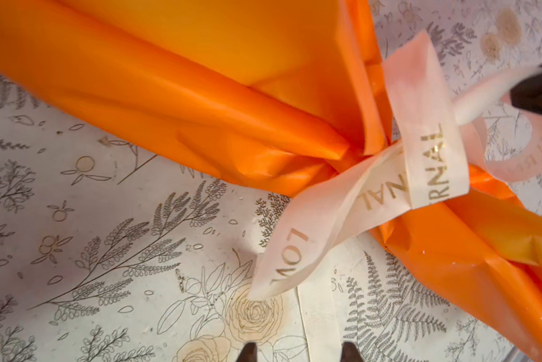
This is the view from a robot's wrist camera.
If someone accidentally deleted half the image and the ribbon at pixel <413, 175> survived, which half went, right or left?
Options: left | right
left
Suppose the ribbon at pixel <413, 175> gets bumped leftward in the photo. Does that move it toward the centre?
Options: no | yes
yes
